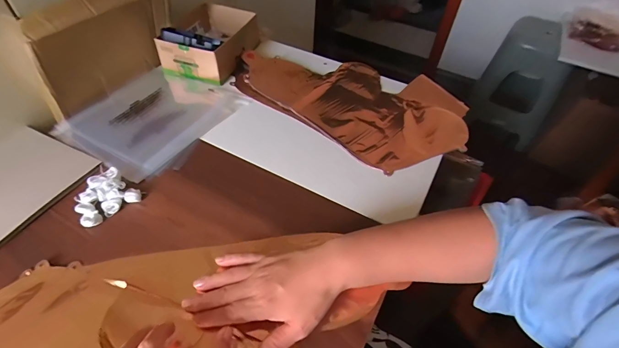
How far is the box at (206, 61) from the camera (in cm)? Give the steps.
Edges: (154, 41), (260, 41)
Actual size: about 21.6 cm
Apparent size = 260 - 154 = 106 px
Focal length: about 330 px
Distance = focal length * actual size / apparent size = 330 * 21.6 / 106 = 67.2 cm
